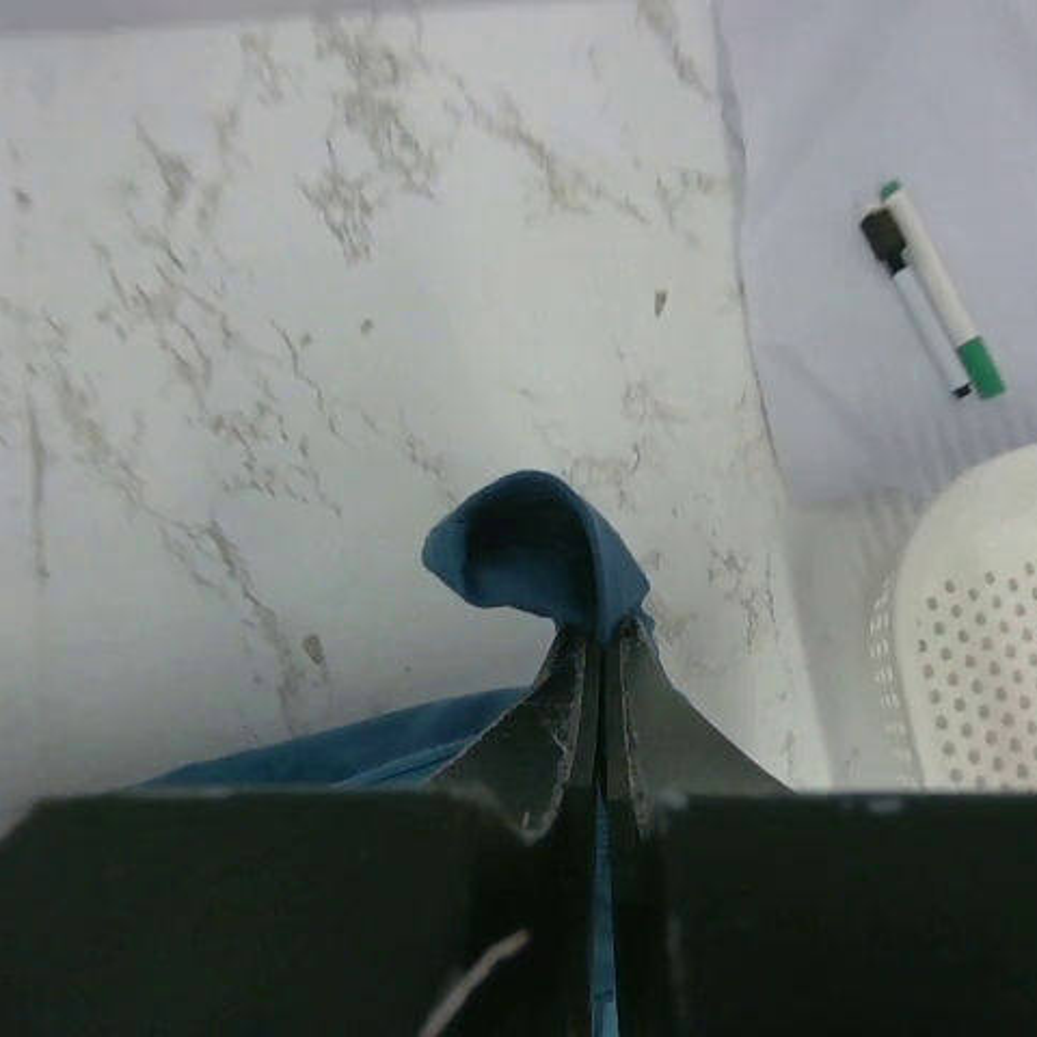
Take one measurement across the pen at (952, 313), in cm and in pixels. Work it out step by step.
Actual span ~ 12.4 cm
Endpoints: (885, 184), (995, 395)
Span in the image = sqrt((995 - 885)**2 + (395 - 184)**2) = 238 px
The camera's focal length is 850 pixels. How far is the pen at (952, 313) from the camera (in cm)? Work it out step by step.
Distance from the camera = focal length * actual span / span in the image = 850 * 12.4 / 238 = 44.3 cm
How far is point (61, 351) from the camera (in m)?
0.383
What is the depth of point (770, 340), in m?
0.419
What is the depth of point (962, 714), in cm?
39.3
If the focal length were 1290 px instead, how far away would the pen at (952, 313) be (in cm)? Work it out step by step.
Distance from the camera = focal length * actual span / span in the image = 1290 * 12.4 / 238 = 67.2 cm
